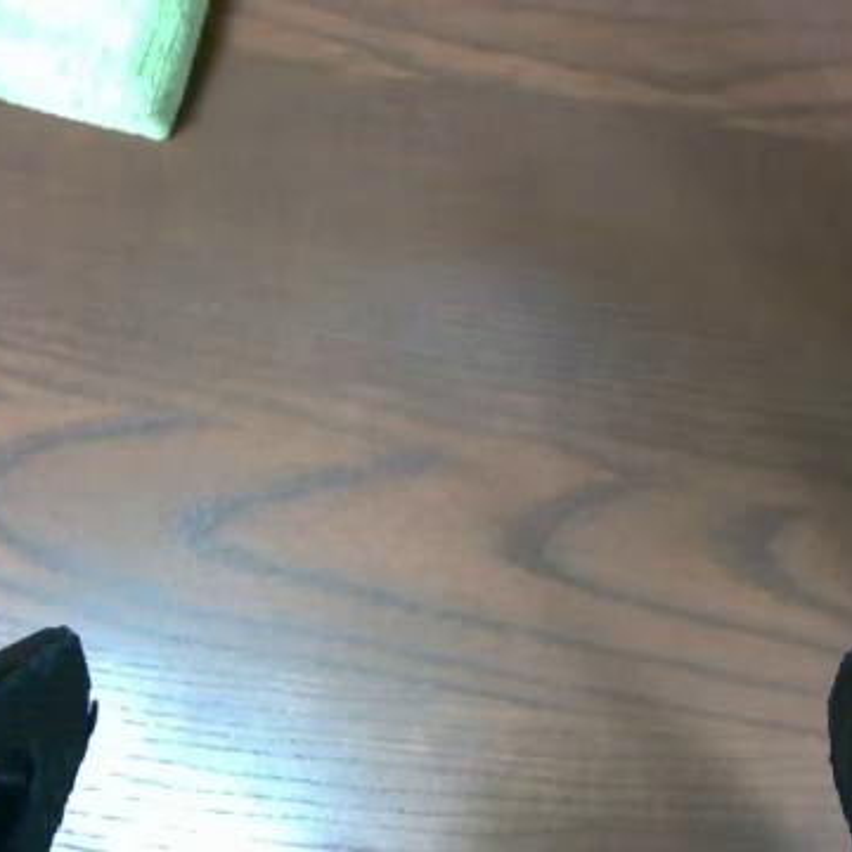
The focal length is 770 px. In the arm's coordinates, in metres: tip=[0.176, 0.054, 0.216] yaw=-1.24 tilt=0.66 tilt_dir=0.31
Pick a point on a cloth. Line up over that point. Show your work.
Cloth: pixel (86, 60)
Where the gripper would land: (443, 635)
Offset right in the picture ≈ -0.166 m
Offset up in the picture ≈ 0.250 m
Picture right, in the arm's axes = (cos(yaw), sin(yaw)) = (cos(-1.24), sin(-1.24)) = (0.325, -0.946)
Picture up, in the arm's axes = (-sin(yaw), cos(yaw)) = (0.946, 0.325)
Move = offset right × picture right + offset up × picture up = -0.166 × (0.325, -0.946) + 0.250 × (0.946, 0.325) = (0.183, 0.238) m
New position = tip + move = (0.176, 0.054) + (0.183, 0.238) = (0.359, 0.292) m
Length of the move = √(0.183² + 0.238²) = 0.300 m
Lined up already (within 0.02 m)? 0.300 ≥ 0.02, so no
